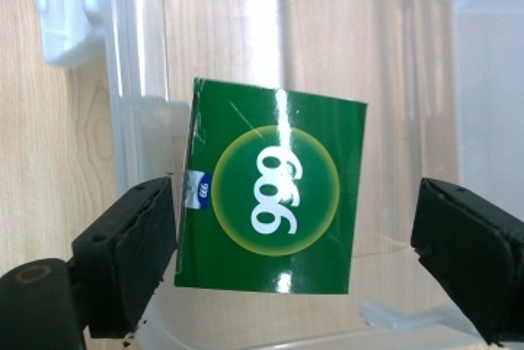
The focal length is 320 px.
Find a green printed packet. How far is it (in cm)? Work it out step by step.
Position in the image: (274, 169)
Edges: (260, 291), (280, 89)
Span in the image = √((280 − 260)² + (291 − 89)²) = 203 px
Physical span ≈ 8.5 cm
Distance = focal length × physical span / span in the image = 320 × 8.5 / 203 = 13.4 cm
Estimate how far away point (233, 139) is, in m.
0.130
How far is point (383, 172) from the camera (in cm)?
22.5
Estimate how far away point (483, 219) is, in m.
0.071
